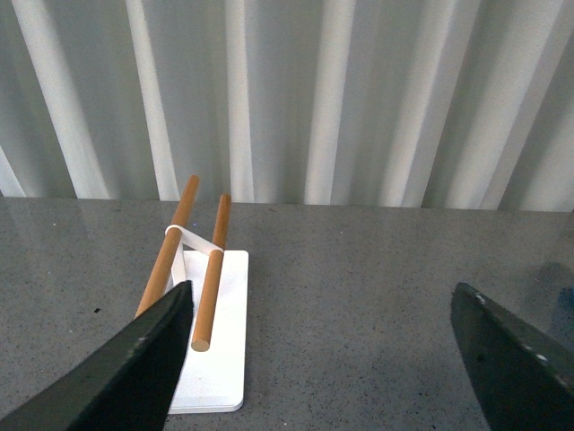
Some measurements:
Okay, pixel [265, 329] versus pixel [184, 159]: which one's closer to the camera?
Pixel [265, 329] is nearer the lens.
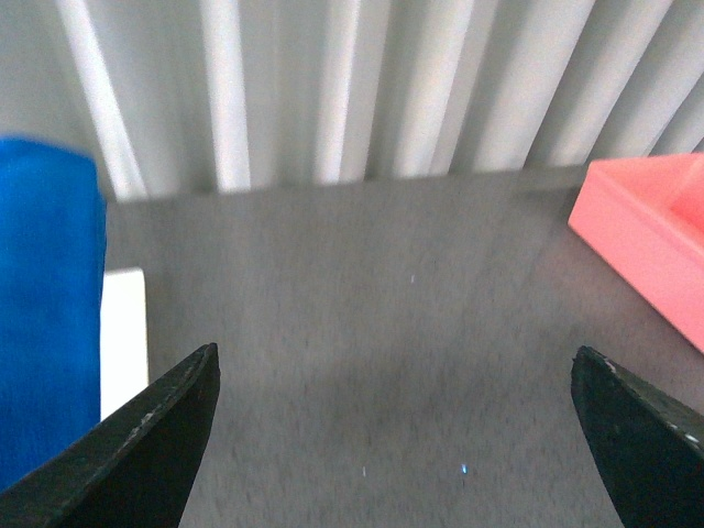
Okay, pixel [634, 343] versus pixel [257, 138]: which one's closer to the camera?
Pixel [634, 343] is nearer the lens.
